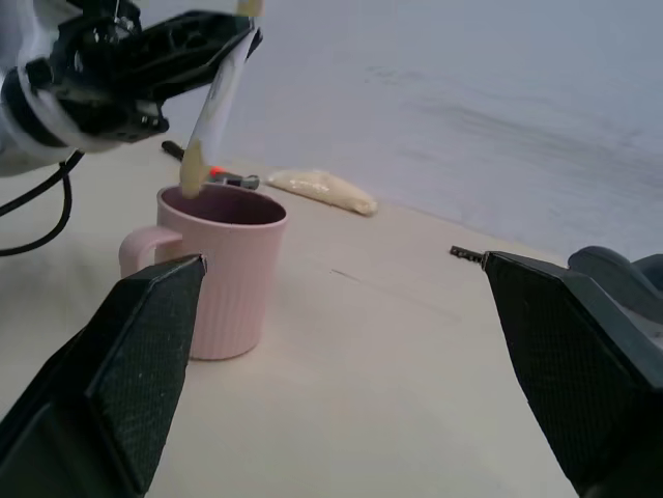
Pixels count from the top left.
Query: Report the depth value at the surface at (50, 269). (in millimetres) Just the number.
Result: 306
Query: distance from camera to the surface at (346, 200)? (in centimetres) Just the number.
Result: 65.4
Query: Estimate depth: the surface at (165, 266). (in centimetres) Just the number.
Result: 8.7
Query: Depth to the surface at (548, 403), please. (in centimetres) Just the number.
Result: 7.3
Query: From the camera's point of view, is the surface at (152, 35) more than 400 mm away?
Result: no
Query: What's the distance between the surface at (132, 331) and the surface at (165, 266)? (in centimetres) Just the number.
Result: 2.5
